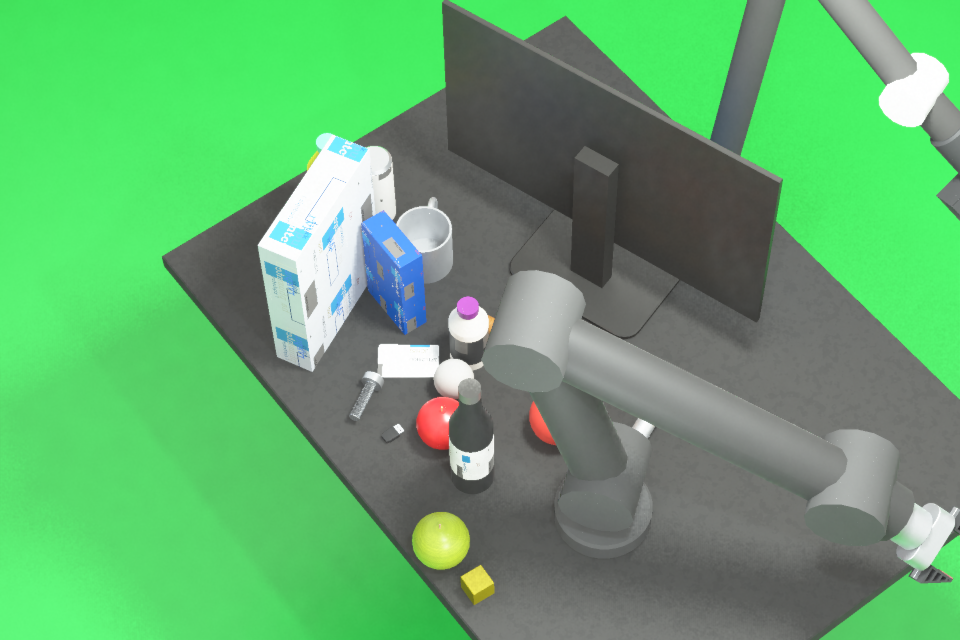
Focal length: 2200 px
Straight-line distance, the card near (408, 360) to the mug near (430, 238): 0.7 ft.
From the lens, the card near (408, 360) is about 10.3 ft away.
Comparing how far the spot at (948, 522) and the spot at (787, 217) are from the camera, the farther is the spot at (787, 217).
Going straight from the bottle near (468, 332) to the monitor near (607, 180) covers 0.9 ft.
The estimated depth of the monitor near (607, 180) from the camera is 9.7 ft.
